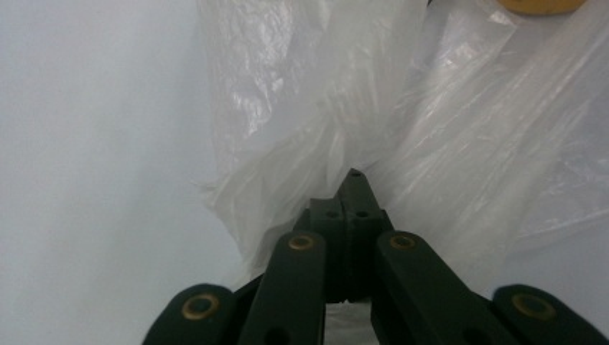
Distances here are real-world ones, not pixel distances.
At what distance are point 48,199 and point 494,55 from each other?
19.4cm

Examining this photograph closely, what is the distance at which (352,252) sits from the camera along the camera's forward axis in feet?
0.258

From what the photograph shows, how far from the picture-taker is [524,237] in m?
0.090

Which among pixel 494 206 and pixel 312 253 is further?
pixel 494 206

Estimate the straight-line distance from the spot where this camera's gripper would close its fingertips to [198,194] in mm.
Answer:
53

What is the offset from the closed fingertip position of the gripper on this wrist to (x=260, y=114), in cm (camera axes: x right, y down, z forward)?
(-2.6, -2.9, 0.2)

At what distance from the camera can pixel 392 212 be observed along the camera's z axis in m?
0.102

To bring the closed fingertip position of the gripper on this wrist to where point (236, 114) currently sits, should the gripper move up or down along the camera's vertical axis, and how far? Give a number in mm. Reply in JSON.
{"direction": "up", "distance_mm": 29}

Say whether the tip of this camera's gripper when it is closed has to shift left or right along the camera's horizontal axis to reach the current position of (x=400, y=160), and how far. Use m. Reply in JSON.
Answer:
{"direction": "right", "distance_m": 0.022}

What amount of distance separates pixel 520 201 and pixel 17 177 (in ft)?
0.664

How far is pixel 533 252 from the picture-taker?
0.328ft

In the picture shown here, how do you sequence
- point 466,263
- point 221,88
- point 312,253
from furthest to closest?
point 221,88, point 466,263, point 312,253

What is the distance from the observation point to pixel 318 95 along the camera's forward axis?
0.113 meters

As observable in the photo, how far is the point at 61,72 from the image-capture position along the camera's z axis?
14.6 cm

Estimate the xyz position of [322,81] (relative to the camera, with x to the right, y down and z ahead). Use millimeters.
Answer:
(6, -33, 114)

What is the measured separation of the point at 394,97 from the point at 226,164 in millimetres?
62

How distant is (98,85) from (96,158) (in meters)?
0.034

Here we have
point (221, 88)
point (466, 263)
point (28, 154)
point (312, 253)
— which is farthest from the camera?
point (28, 154)

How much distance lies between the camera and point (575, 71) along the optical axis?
0.111m

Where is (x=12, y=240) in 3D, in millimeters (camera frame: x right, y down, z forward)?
(-131, 30, 139)

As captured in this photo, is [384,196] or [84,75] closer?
[384,196]

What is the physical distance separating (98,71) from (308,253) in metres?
0.137

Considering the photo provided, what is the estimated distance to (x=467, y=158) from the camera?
3.83 inches

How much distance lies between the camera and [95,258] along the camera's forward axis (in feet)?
0.430

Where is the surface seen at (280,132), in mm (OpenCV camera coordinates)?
(-9, -14, 113)

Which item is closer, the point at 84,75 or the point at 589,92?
the point at 589,92

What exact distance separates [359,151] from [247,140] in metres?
0.040
